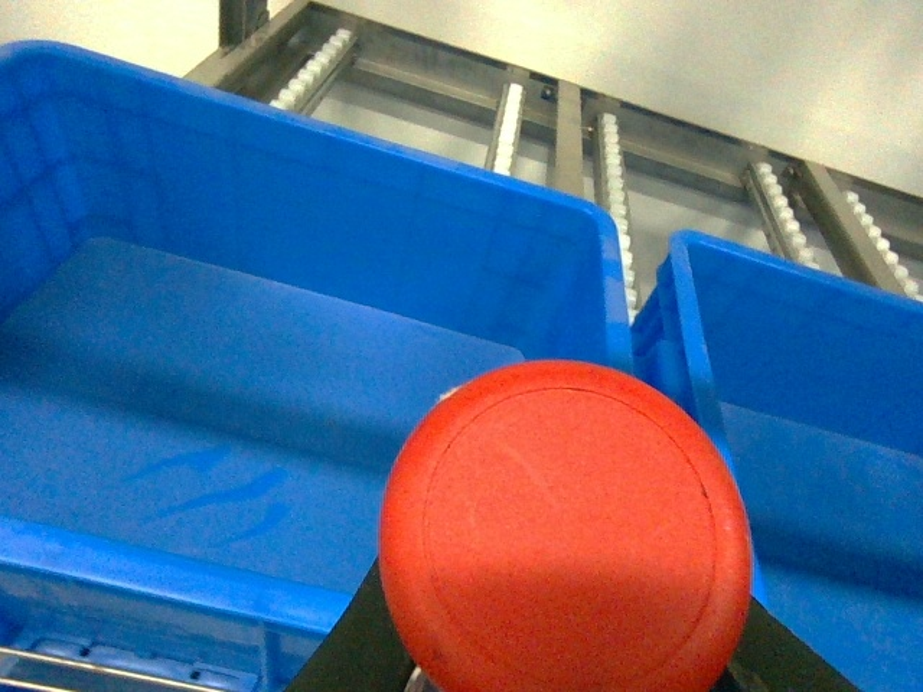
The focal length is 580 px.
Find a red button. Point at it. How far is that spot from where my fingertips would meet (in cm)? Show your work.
Where the fingertips would meet: pixel (521, 486), depth ~ 10.0 cm
Red button: pixel (567, 526), depth ~ 6.1 cm
Forward = object depth - fingertip depth = 6.1 - 10.0 = -3.9 cm
Right of the fingertips ~ 0.1 cm
Down from the fingertips ~ -0.5 cm
Total distance = sqrt(forward**2 + right**2 + down**2) = sqrt((-3.9)**2 + 0.1**2 + (-0.5)**2) = 3.9 cm
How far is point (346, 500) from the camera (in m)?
0.403
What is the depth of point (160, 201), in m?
0.455
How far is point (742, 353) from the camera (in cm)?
50.2
